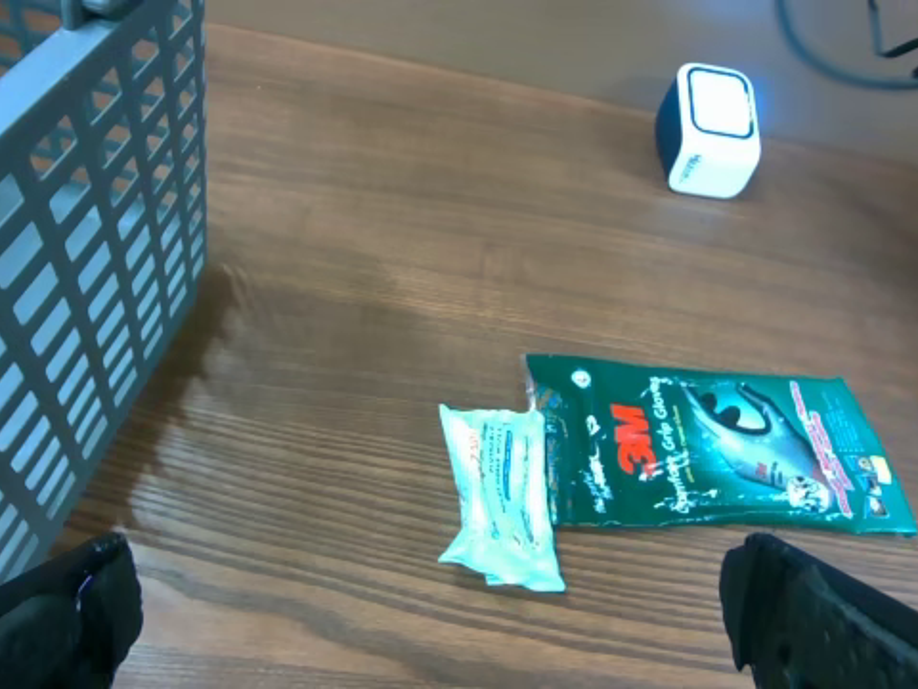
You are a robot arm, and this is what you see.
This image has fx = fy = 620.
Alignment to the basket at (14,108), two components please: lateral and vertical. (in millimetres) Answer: Jog 145mm left and 53mm up.
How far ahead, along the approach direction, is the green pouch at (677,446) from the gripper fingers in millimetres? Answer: 314mm ahead.
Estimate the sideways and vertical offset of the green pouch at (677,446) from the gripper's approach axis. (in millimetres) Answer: Move 179mm right and 200mm down.
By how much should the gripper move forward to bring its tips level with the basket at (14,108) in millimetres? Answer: Estimated 152mm.
